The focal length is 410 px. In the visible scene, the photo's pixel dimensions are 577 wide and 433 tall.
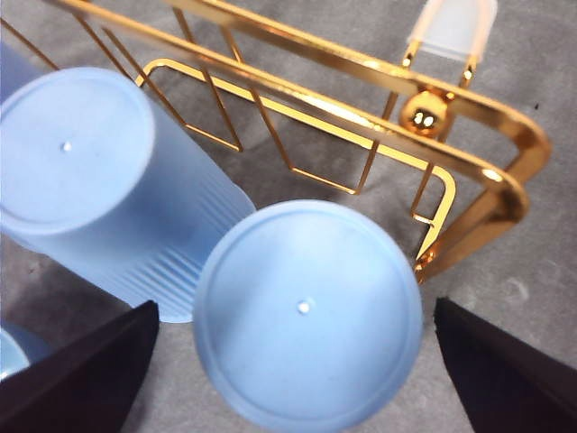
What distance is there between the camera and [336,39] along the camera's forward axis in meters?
0.28

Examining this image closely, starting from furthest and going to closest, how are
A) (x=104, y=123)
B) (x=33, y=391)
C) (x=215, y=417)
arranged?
1. (x=215, y=417)
2. (x=104, y=123)
3. (x=33, y=391)

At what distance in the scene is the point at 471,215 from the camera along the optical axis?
114mm

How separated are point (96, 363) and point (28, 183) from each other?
0.06 m

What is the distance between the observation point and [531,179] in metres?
0.24

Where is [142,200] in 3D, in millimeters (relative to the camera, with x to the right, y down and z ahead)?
(-45, -4, 119)

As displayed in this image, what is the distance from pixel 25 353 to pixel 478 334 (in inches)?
8.13

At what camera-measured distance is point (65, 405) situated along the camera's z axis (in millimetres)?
81

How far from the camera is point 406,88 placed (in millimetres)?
83

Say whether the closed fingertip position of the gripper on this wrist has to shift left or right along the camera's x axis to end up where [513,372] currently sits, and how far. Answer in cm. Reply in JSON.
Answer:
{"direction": "right", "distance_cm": 4.4}

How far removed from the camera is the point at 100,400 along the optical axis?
93 mm

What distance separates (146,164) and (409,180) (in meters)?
0.17

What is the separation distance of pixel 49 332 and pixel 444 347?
0.817 ft

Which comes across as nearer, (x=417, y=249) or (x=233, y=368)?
(x=233, y=368)

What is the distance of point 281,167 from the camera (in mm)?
263

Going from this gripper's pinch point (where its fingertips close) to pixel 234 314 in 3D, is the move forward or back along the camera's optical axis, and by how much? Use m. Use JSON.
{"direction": "back", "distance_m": 0.022}

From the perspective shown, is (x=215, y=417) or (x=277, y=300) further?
(x=215, y=417)

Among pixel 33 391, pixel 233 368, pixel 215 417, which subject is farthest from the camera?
pixel 215 417

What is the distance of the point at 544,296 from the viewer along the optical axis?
0.22 meters

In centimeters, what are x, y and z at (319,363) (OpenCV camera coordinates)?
(0.6, 3.5, 9.5)

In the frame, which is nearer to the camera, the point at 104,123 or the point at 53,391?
the point at 53,391

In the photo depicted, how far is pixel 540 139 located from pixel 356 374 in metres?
0.06

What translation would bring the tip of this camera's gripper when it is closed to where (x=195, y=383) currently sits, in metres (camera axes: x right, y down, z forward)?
(-0.060, 0.070, 0.117)

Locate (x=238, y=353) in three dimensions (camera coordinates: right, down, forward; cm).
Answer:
(-1.4, 3.3, 9.8)

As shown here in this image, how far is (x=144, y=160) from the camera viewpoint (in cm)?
11.6

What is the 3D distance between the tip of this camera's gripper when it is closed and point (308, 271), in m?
0.03

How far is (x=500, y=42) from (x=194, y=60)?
235mm
